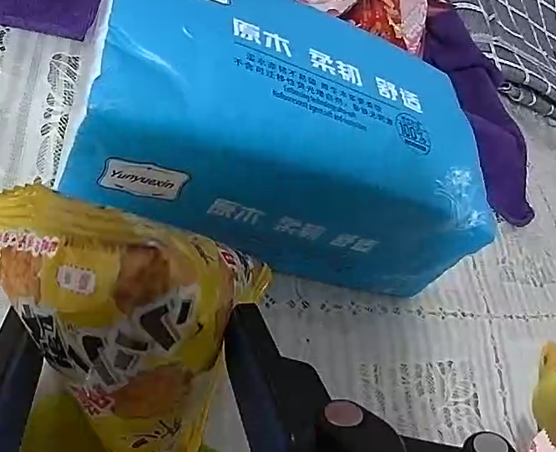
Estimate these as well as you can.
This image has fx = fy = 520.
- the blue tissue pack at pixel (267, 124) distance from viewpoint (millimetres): 139
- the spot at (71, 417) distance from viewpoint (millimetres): 128
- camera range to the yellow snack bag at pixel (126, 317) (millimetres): 82
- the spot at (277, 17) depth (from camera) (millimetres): 166
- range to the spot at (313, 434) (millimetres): 78
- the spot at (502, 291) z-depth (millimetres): 268
